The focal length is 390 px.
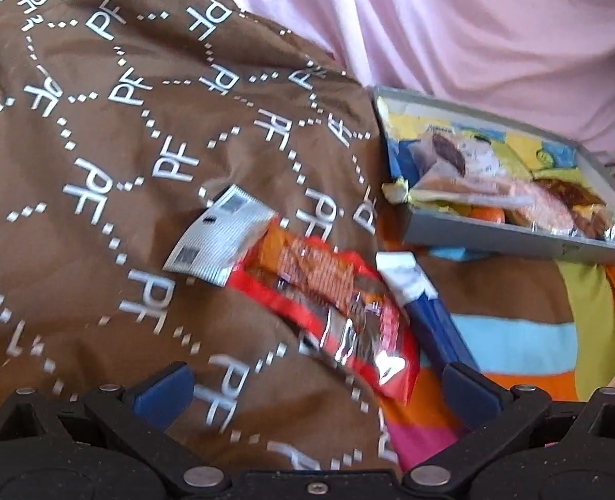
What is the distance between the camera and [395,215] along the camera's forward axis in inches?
12.26

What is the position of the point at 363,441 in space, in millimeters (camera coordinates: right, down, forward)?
(28, 96, 176)

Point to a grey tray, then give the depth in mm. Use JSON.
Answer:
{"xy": [535, 247], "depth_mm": 301}

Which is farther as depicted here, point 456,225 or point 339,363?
point 456,225

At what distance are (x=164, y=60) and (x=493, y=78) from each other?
42.5 cm

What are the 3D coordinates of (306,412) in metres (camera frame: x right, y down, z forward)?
(-0.001, 0.079, 0.178)

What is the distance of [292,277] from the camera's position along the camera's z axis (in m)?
0.204

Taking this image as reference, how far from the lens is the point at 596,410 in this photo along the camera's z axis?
0.067 m

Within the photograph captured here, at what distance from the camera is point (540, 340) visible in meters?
0.260

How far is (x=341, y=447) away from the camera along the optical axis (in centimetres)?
16.7

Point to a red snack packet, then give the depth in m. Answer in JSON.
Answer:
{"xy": [313, 298], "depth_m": 0.209}

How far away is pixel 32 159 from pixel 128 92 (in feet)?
0.294

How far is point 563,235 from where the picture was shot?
0.290 metres

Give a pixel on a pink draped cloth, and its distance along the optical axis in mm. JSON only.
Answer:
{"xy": [469, 18], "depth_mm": 427}

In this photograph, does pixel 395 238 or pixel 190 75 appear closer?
pixel 190 75

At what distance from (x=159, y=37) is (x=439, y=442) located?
33.1 centimetres

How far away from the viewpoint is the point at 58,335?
130 mm

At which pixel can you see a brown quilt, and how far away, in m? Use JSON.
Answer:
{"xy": [71, 132], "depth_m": 0.185}

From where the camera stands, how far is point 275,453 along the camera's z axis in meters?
0.141

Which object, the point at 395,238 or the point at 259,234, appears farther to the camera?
the point at 395,238

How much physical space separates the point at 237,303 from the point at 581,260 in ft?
1.073
